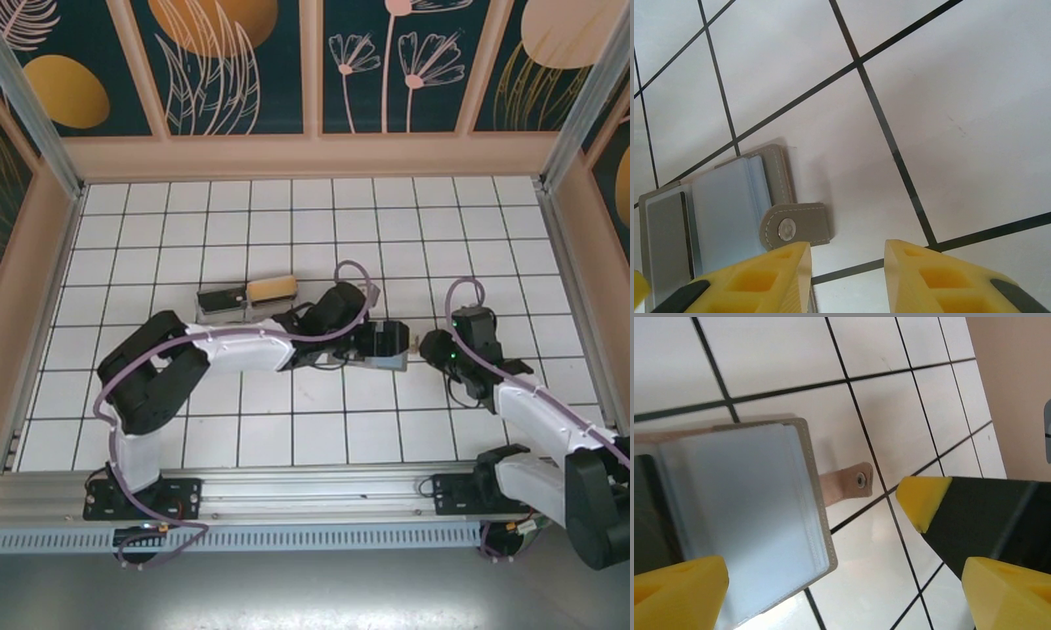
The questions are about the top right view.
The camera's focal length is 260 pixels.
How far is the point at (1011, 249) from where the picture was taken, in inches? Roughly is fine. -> 4
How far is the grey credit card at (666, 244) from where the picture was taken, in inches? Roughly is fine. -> 7
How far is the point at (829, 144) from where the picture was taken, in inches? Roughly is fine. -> 6
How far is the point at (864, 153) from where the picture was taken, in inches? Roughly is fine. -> 5
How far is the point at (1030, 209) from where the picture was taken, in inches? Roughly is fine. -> 4
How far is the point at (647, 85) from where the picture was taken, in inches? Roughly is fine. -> 9
